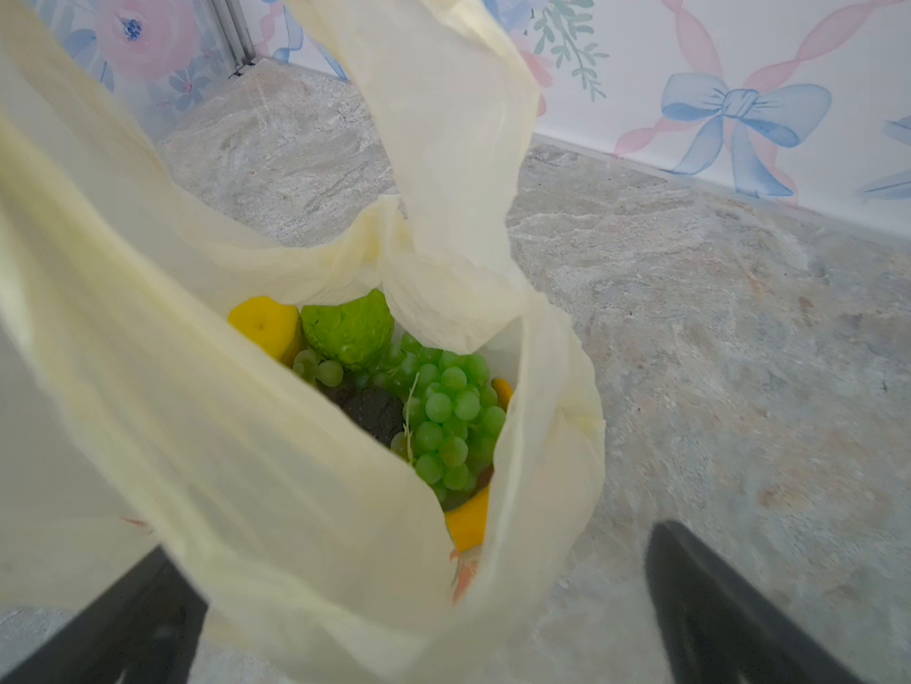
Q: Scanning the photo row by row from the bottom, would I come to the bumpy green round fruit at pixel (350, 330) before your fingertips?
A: no
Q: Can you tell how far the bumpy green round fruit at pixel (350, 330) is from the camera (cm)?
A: 34.6
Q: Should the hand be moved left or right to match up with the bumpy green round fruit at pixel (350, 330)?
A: left
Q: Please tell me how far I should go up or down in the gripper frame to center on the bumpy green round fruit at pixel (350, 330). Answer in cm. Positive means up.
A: -9.6
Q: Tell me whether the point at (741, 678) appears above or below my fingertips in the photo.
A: below
